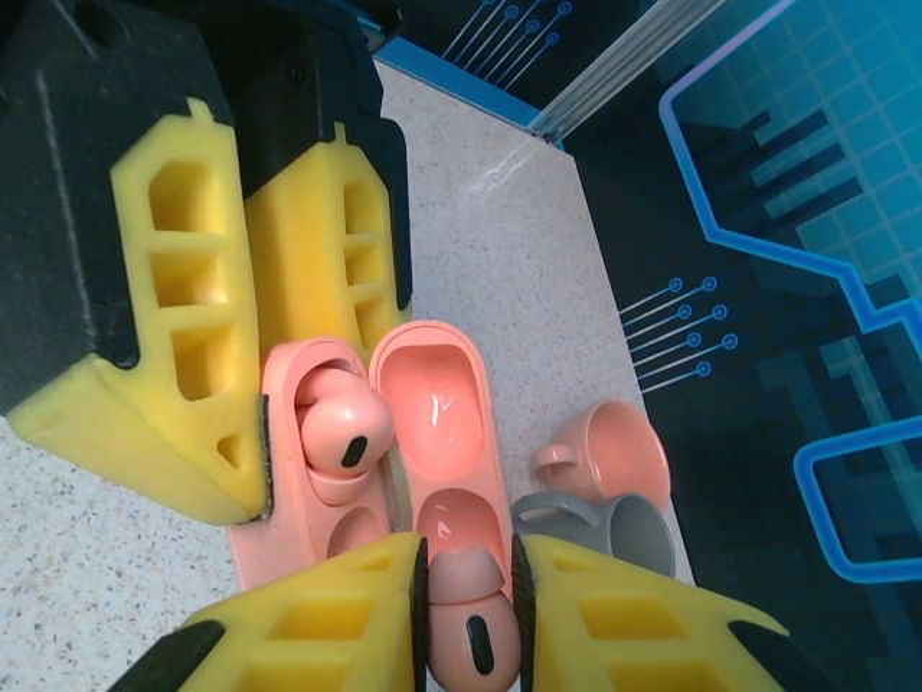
Which direction, left or right from the camera's perspective, does the pink earbud located at (343, 417) travel if someone pushes it directly away from the pink mug?
left
If I drag the pink earbud located at (343, 417) straight away from the pink mug, which way does it move in the image, right or left?
left
If you set aside whichever of the pink earbud located at (343, 417) and the pink mug is farther from the camera, is the pink mug what remains?
no
